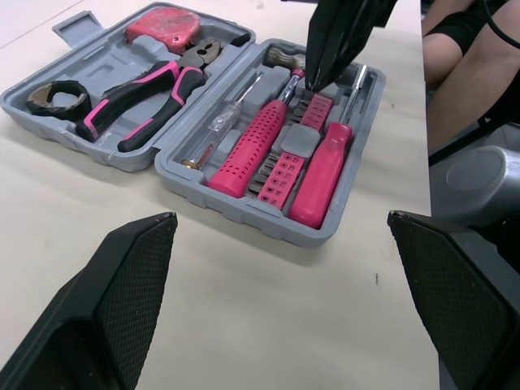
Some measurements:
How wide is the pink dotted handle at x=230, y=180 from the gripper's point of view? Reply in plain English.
It's about 0.020 metres across.

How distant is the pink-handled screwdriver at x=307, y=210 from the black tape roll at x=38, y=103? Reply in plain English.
Roughly 0.199 metres.

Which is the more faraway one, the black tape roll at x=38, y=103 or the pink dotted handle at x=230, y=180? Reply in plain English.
My answer is the black tape roll.

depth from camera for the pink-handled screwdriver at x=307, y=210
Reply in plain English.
Roughly 0.175 metres from the viewpoint.

